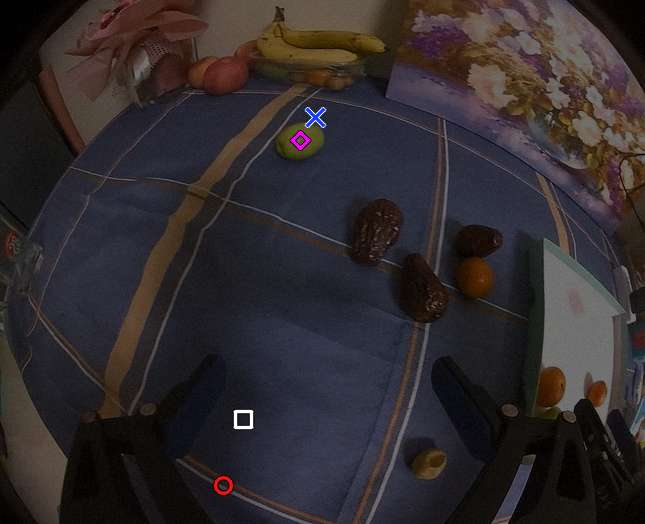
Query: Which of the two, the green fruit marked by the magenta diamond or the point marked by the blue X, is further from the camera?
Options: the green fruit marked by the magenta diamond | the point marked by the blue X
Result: the point marked by the blue X
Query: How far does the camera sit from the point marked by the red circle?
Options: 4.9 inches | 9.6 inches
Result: 4.9 inches
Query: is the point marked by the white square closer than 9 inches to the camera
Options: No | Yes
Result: Yes
